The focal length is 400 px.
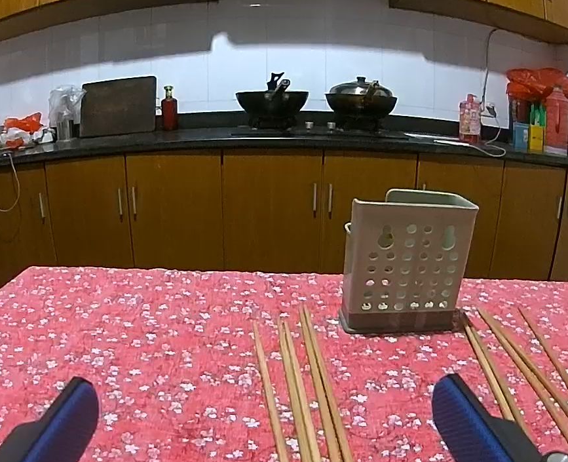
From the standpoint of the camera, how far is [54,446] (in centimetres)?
7.2

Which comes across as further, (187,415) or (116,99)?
(116,99)

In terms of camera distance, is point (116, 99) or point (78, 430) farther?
point (116, 99)

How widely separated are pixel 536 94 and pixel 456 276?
6.545ft

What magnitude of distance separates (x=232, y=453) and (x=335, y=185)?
135.7 cm

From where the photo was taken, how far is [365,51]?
194.2cm

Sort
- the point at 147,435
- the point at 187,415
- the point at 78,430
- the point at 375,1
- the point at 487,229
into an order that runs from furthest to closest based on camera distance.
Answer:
the point at 375,1 → the point at 487,229 → the point at 187,415 → the point at 147,435 → the point at 78,430

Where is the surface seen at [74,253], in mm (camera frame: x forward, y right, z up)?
(1574, -904, -84)

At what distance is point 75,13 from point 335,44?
1.37 m

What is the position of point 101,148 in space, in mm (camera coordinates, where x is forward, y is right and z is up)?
(1466, -717, 341)

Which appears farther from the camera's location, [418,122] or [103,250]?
[418,122]

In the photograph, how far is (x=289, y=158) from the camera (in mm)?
1511

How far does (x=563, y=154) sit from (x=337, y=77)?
1262mm

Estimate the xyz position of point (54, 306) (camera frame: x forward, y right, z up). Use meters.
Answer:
(0.447, -0.293, -0.091)

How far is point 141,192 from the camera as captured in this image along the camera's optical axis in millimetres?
1519

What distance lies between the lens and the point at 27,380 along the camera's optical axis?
0.994ft

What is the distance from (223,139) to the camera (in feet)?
4.84

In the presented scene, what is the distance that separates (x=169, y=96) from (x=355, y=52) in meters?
0.98

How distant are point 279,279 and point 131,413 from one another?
304 mm

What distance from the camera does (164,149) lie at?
4.849 feet

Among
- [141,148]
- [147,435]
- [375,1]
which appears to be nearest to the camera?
[147,435]

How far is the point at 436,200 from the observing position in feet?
1.43

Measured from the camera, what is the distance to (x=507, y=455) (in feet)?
0.22
